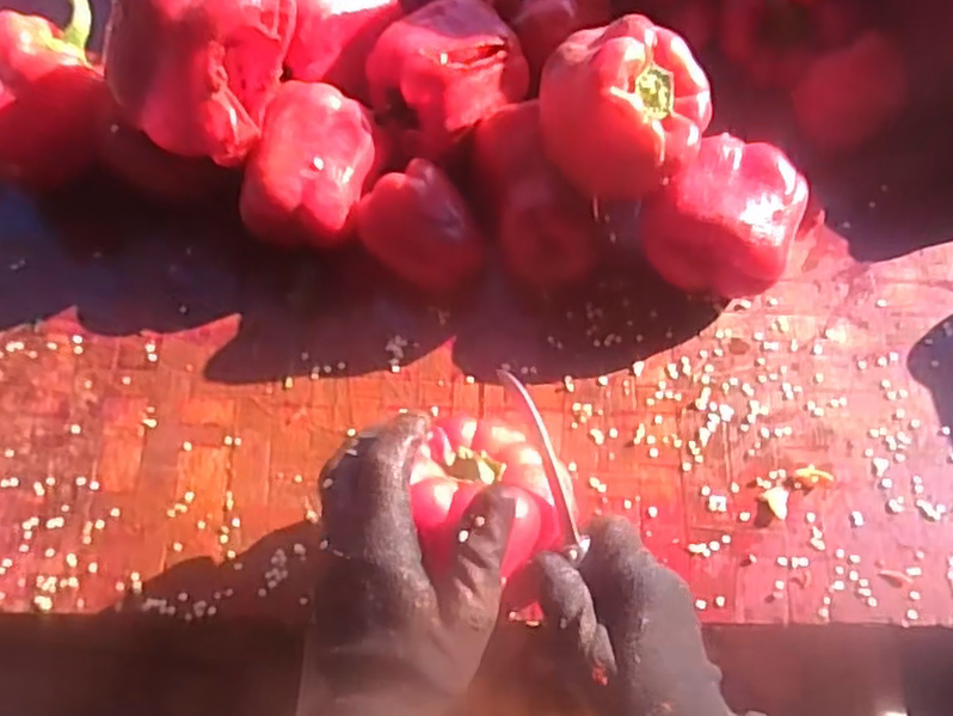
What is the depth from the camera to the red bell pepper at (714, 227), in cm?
47.9
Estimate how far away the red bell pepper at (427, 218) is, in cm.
48.6
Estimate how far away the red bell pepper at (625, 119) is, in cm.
43.5
